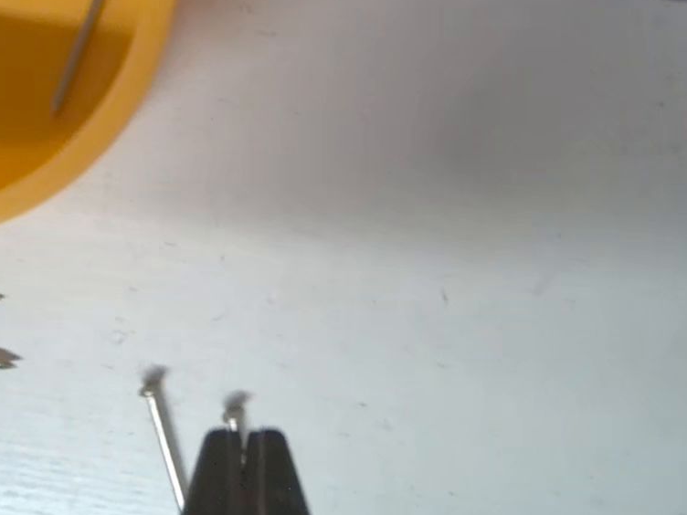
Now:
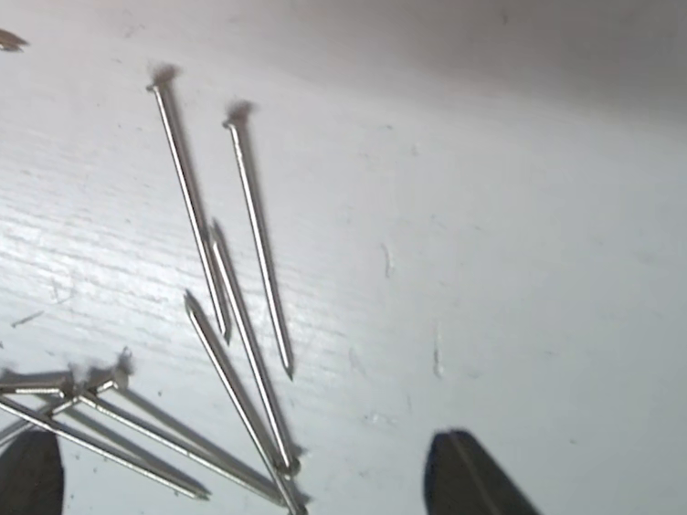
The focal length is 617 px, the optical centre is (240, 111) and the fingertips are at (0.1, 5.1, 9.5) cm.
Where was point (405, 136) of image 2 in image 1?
[379, 411]
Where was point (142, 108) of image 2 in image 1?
[133, 411]
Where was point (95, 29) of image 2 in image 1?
[87, 339]
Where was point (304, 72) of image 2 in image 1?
[286, 361]
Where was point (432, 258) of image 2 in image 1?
out of view
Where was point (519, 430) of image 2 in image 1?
out of view
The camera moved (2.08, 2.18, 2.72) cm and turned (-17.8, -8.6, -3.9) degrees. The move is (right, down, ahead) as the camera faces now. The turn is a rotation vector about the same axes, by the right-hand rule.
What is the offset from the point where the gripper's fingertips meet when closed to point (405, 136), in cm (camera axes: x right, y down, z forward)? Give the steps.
Match in image 1: (379, 411)
Lens distortion: small, but non-square pixels can throw off triangulation
Estimated depth ≈ 16.3 cm
Right of the camera = (x - centre x) × depth / focal length = (405 - 240) × 16.3 / 617 = 4.4 cm
Down from the camera = (y - centre y) × depth / focal length = (136 - 111) × 16.3 / 617 = 0.7 cm
From the fingertips = (right, down, depth) - fingertips = (4.4, 0.7, 16.3) - (0.1, 5.1, 9.5) = (4.3, -4.4, 6.8) cm
Between the fingers? no
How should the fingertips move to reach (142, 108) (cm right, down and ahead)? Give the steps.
Match in image 1: (133, 411)
Lens distortion: small, but non-square pixels can throw off triangulation
Estimated depth ≈ 16.9 cm
Right of the camera = (x - centre x) × depth / focal length = (142 - 240) × 16.9 / 617 = -2.7 cm
Down from the camera = (y - centre y) × depth / focal length = (108 - 111) × 16.9 / 617 = -0.1 cm
From the fingertips = (right, down, depth) - fingertips = (-2.7, -0.1, 16.9) - (0.1, 5.1, 9.5) = (-2.8, -5.2, 7.4) cm
Between the fingers? no
